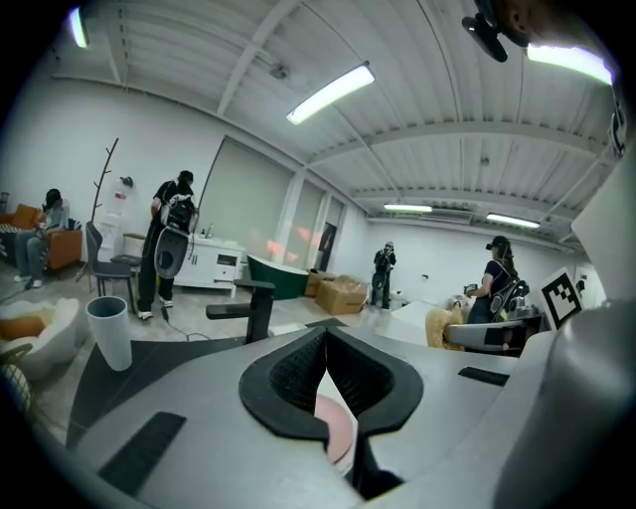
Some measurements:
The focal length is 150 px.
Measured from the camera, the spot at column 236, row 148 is 2.2 m away.
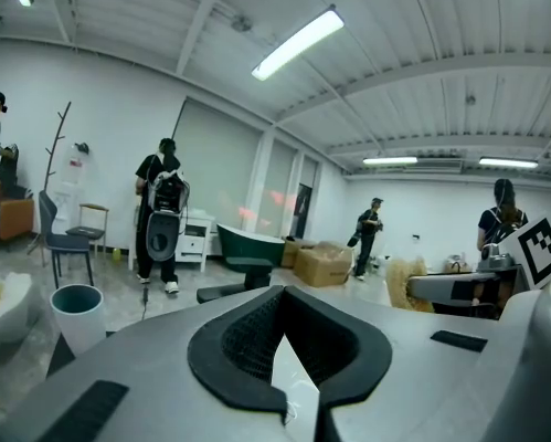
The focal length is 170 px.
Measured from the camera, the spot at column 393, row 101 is 1.7 m away.
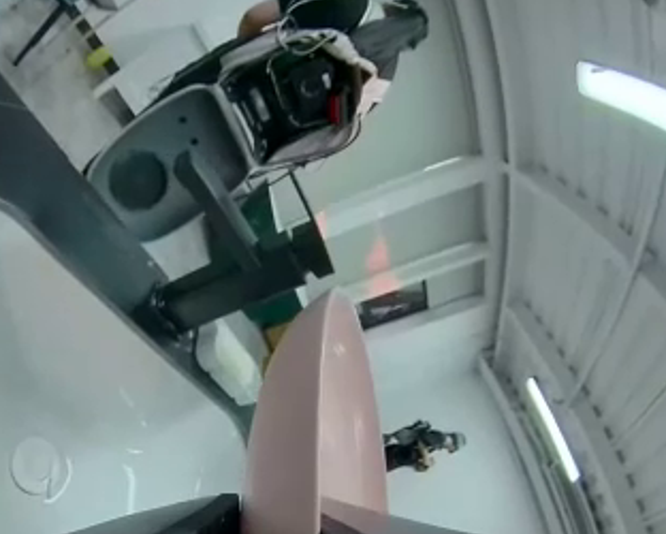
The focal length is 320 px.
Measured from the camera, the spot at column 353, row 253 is 3.4 m away.
